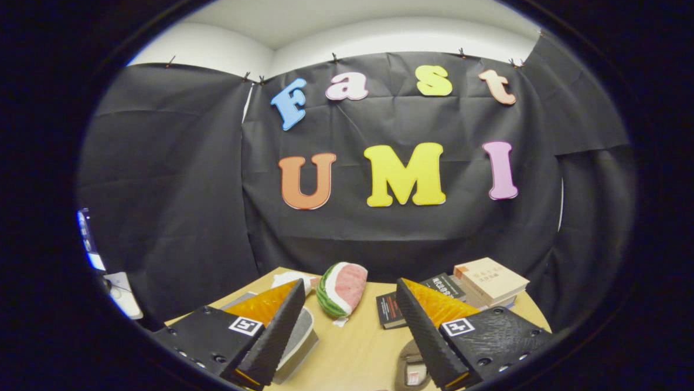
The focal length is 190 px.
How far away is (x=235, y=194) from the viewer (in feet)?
3.279

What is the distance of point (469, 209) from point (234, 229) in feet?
4.101

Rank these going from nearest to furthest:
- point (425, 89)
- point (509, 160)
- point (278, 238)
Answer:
point (509, 160)
point (425, 89)
point (278, 238)

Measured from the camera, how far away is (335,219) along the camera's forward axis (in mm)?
895

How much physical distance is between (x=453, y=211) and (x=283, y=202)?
33.32 inches

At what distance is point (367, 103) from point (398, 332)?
1.098m

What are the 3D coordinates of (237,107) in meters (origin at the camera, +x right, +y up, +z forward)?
(-0.752, 0.679, 0.980)

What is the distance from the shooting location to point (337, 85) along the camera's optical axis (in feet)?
2.962

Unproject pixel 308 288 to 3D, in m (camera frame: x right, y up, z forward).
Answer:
(-0.150, -0.400, 0.621)

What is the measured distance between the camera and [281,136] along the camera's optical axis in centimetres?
102.3

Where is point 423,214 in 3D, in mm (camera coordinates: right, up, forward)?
(333, -96, 777)

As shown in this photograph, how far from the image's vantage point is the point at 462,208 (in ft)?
2.351

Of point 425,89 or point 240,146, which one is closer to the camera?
point 425,89

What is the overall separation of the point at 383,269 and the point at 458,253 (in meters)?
0.365

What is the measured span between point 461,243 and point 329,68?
1350 millimetres

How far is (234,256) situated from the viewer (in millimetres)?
927

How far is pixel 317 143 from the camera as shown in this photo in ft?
3.125

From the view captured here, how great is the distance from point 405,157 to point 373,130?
0.714ft

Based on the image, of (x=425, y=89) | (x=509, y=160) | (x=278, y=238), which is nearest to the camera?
(x=509, y=160)

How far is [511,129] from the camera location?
0.605m

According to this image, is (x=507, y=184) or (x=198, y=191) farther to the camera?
(x=198, y=191)

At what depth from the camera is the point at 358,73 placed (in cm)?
86.3
